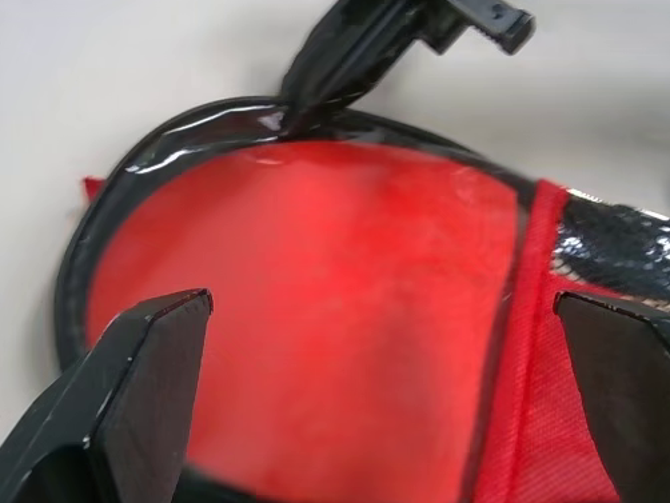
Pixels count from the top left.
[request] Can you measure pixel (610, 271) to the red paddle near (315, 326)? Reply in plain English.
[reply] Roughly 11.9 cm.
[request] Checking: how far is the red paddle near (315, 326) from my camera right now? Reply in plain English.
[reply] Roughly 18.5 cm from the viewpoint.
[request] Camera-to-pixel (232, 174) range? Reply in plain English.
[reply] About 21.6 cm from the camera.
